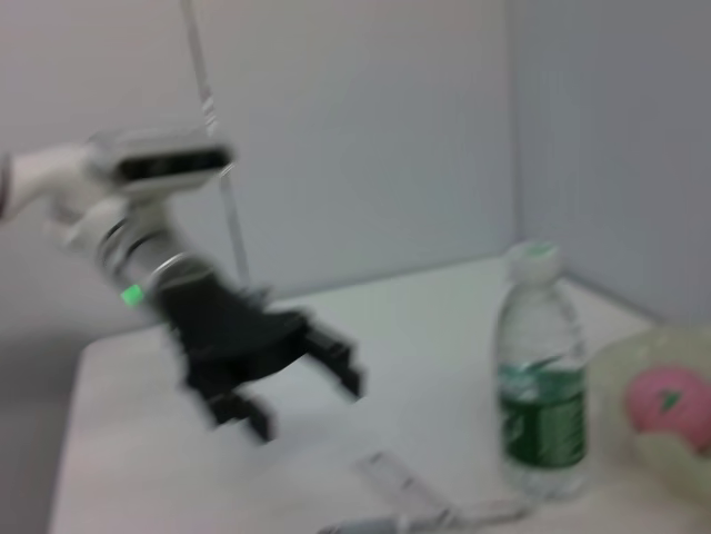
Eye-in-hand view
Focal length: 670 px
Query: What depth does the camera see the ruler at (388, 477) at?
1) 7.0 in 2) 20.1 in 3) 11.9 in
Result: 2
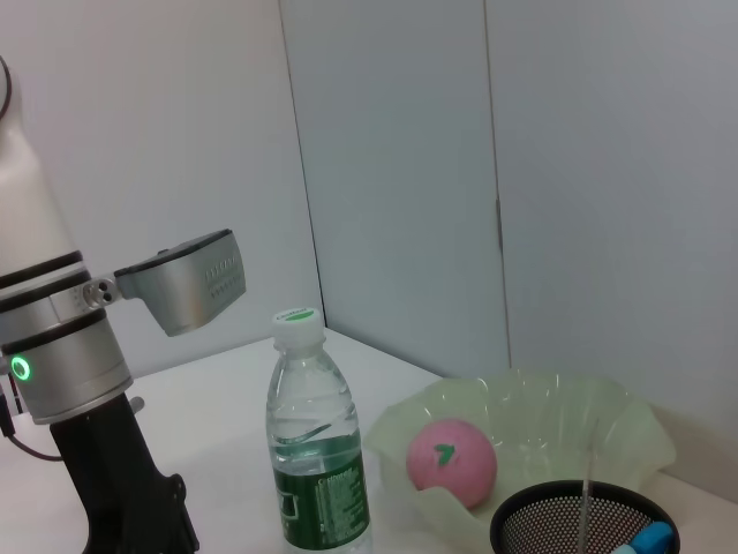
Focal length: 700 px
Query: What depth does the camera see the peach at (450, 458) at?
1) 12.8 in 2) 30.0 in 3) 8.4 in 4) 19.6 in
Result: 4
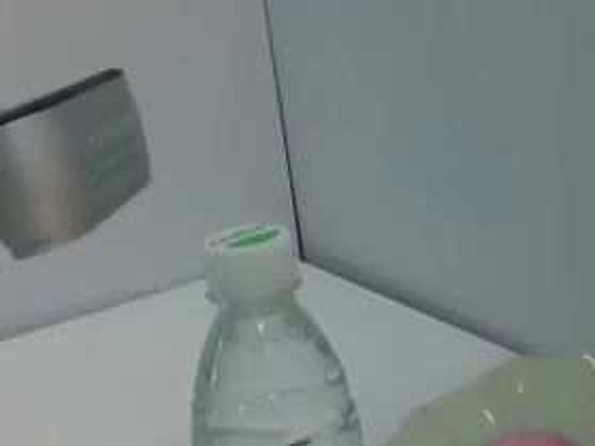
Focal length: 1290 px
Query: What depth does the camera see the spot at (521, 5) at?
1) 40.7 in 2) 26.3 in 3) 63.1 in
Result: 2
